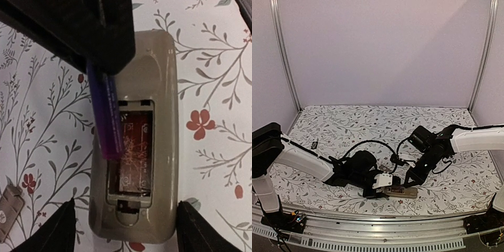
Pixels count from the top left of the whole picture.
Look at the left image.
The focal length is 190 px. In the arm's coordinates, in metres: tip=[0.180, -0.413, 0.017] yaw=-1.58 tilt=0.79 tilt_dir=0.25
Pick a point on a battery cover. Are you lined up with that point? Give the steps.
Battery cover: at (6, 212)
Going straight down, the gripper lands at: (125, 211)
Error right in the picture: about -0.106 m
Error up in the picture: about -0.020 m
Picture right, in the arm's axes = (cos(yaw), sin(yaw)) = (cos(-1.58), sin(-1.58)) = (-0.009, -1.000)
Picture up, in the arm's axes = (-sin(yaw), cos(yaw)) = (1.000, -0.009)
Move = error right * picture right + error up * picture up = -0.106 * (-0.009, -1.000) + (-0.020) * (1.000, -0.009) = (-0.019, 0.106) m
New position = tip + move = (0.180, -0.413) + (-0.019, 0.106) = (0.161, -0.307) m
Distance to move = sqrt((-0.019)^2 + 0.106^2) = 0.108 m
Lined up (within 0.02 m)? 0.108 >= 0.02, so no
